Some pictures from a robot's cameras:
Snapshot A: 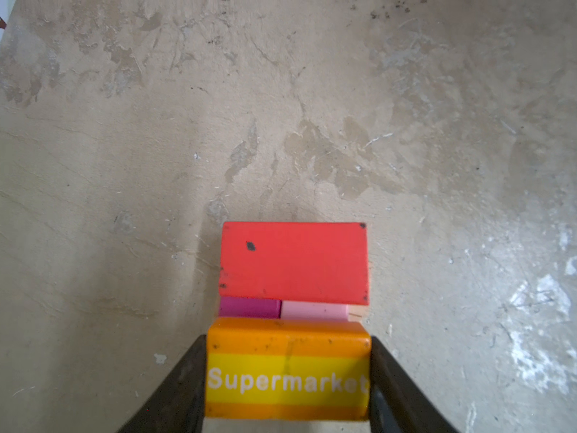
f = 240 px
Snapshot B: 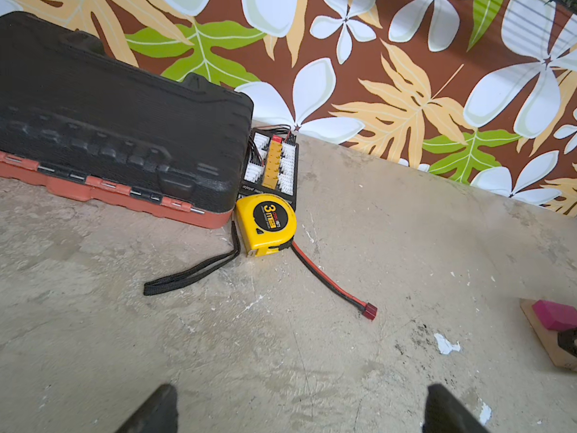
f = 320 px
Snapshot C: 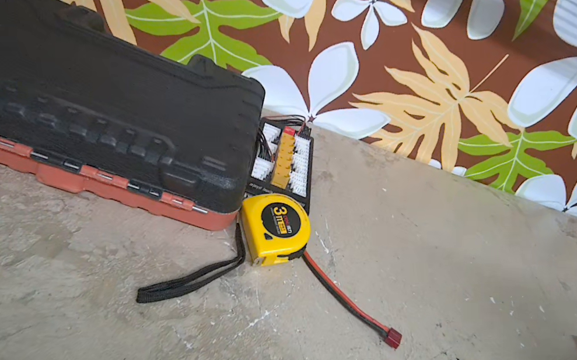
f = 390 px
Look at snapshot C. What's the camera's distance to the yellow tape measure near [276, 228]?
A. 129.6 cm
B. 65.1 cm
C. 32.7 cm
C
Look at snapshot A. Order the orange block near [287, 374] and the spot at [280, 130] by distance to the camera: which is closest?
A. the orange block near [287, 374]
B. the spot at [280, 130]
A
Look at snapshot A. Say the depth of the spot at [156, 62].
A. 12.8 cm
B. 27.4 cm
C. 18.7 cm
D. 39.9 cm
C
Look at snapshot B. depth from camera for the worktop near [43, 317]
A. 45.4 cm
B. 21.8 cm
B
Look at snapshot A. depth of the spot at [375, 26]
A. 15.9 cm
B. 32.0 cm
A
